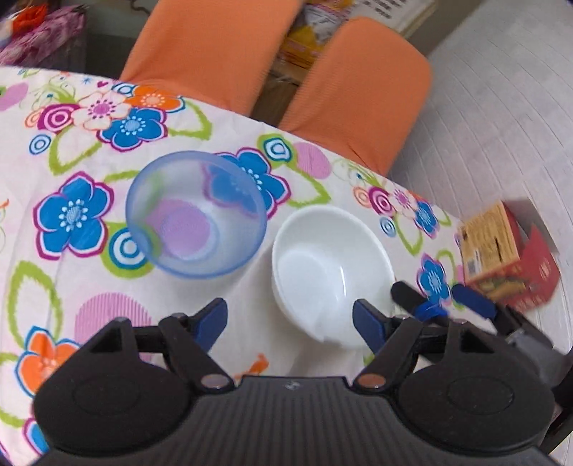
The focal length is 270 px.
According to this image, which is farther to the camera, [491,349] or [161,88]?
[161,88]

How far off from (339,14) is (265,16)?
48.6cm

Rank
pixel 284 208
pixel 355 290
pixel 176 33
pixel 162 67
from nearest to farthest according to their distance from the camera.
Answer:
pixel 355 290 → pixel 284 208 → pixel 176 33 → pixel 162 67

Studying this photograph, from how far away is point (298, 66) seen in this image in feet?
2.893

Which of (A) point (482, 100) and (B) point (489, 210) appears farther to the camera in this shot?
(A) point (482, 100)

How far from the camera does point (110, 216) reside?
6.96 inches

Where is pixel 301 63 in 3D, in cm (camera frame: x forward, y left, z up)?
(87.5, -1.9, 67.7)

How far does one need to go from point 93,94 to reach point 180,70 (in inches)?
17.49

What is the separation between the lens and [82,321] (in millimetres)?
136

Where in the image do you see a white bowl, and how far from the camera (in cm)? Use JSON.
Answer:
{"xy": [331, 272], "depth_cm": 25.2}

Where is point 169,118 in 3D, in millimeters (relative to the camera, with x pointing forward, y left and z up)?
(244, 136, 129)

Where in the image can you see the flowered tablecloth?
[72, 151]

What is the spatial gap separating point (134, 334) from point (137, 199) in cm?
11.2

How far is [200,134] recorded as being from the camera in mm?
255

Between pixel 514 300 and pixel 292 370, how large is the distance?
46.2 cm

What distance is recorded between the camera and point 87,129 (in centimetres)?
19.0

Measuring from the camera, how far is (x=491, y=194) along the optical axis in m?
0.577

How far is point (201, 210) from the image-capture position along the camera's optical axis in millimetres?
220

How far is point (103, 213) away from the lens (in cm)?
17.3

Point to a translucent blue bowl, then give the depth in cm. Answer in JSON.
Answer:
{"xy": [196, 214], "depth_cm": 21.7}
